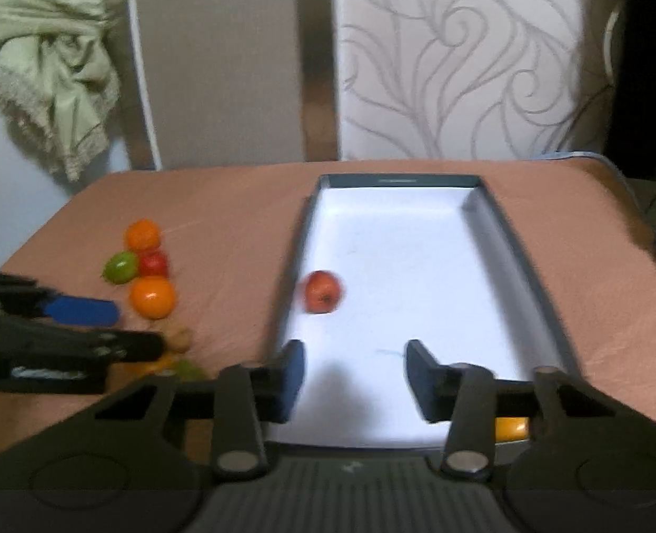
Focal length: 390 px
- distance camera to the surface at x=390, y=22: 20.8 inches
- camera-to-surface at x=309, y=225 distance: 12.9 inches
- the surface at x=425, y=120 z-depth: 24.4 inches
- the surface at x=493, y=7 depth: 19.1 inches
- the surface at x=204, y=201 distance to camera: 18.6 inches
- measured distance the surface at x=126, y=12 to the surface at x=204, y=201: 15.1 inches
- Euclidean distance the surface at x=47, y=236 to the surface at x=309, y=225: 15.4 inches
